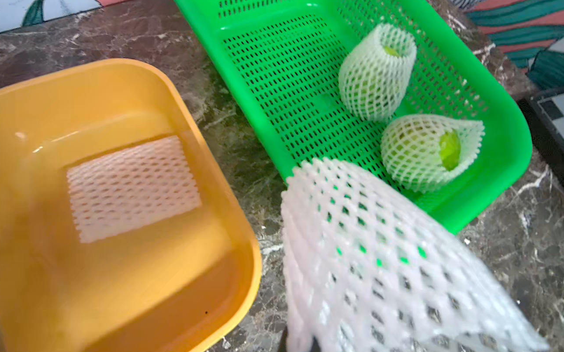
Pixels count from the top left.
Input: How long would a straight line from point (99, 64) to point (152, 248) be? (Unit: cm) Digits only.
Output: 16.1
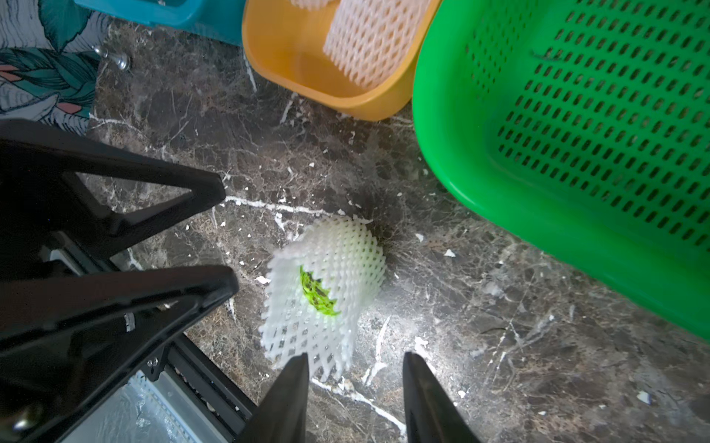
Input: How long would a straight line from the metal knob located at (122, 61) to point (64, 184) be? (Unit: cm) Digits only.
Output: 41.9
